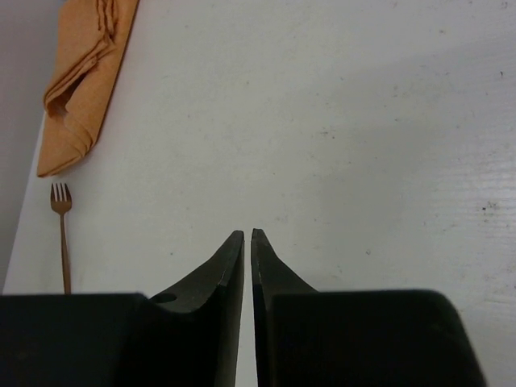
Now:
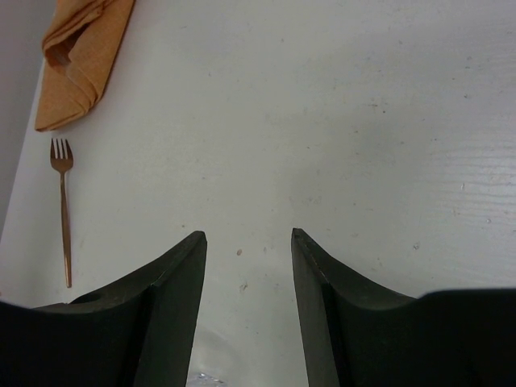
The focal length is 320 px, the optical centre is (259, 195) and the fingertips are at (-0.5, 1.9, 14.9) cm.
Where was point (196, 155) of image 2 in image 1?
[180, 188]
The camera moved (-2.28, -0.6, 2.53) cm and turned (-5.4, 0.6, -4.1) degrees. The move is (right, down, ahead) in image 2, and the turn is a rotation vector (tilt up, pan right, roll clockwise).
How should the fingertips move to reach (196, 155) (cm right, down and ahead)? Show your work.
Same point in image 1: (180, 188)
Lens distortion: small
Corrected for the turn = (180, 188) rotated by (5.4, -0.6, 4.1) degrees = (178, 152)
Disparity in x = 178 - 196 = -18 px
Pixels from centre = 178 - 259 = -81 px
Depth = (focal length × move right - pixels from centre × move ahead) / disparity = (320 × (-2.28) - (-81) × 2.53) / (-18) = (-729.6 - (-204.93)) / (-18) = -524.67 / (-18) = 29.1 cm
Right of the camera = (x - centre x) × depth / focal length = (196 - 259) × 29.1 / 320 = -5.7 cm
Down from the camera = (y - centre y) × depth / focal length = (155 - 195) × 29.1 / 320 = -3.6 cm
Offset = (right, down, depth) - fingertips = (-5.7, -3.6, 29.1) - (-0.5, 1.9, 14.9) = (-5.2, -5.5, 14.2) cm
If I closed now, would that point be between the fingertips? no
